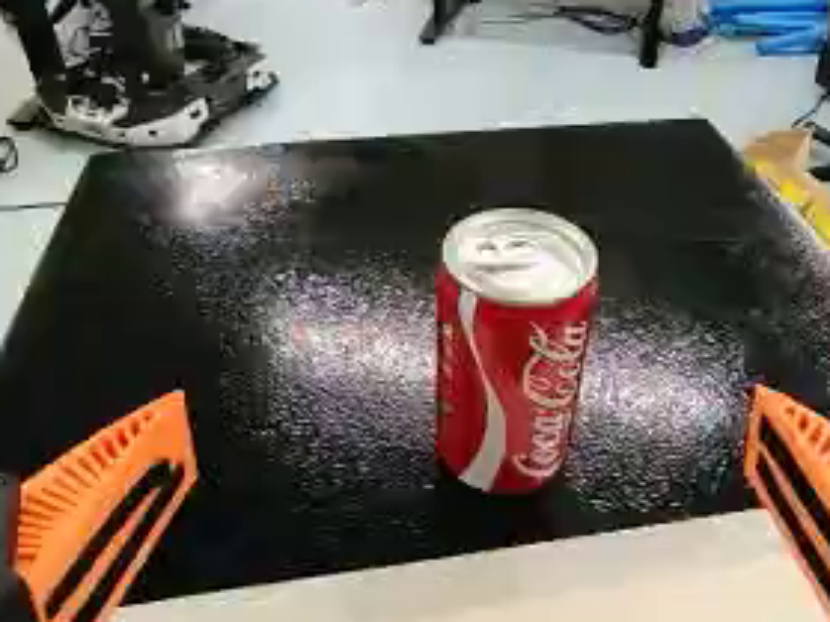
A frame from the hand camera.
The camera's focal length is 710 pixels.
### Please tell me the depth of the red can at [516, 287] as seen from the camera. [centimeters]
23.2 centimeters

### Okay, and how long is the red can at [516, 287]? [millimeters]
111 millimeters

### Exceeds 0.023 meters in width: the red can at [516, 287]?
Yes

